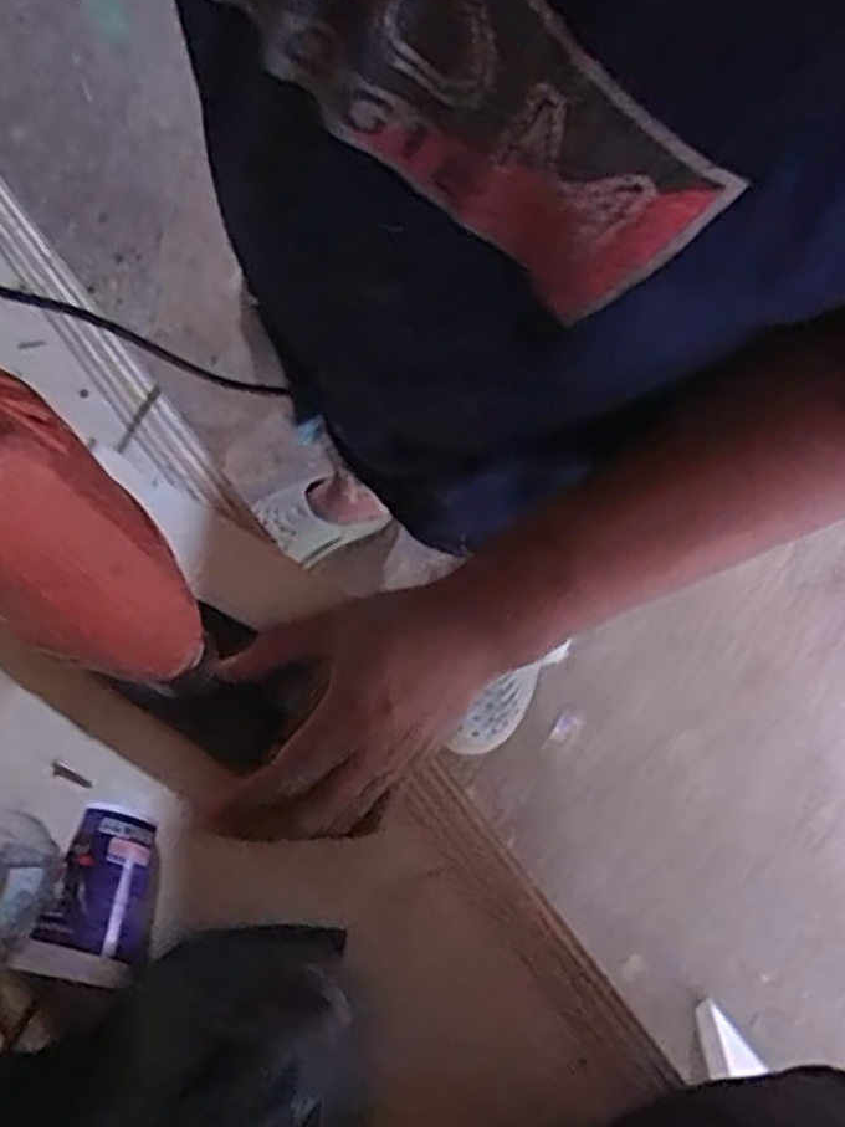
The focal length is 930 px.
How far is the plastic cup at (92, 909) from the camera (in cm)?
47.6
